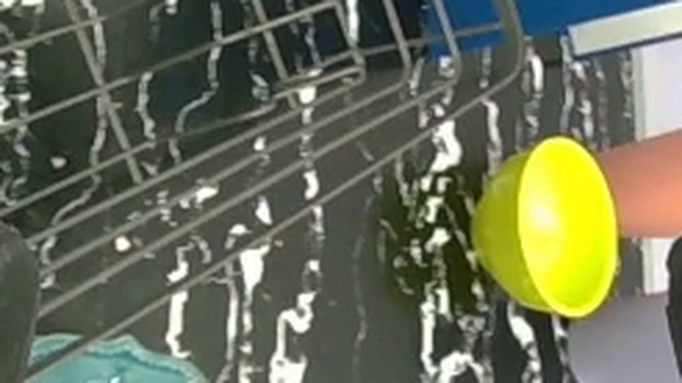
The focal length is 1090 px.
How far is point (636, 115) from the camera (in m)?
0.898
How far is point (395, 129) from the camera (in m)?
0.658
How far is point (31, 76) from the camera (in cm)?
47.4
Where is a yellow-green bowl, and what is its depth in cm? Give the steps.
Pixel: (541, 228)
Endpoints: (513, 160), (589, 311)
Apparent span = sqrt((589 - 513)^2 + (311 - 160)^2) = 169 px
Physical span ≈ 11.1 cm
Distance = focal length * physical span / apparent span = 1090 * 11.1 / 169 = 71.6 cm
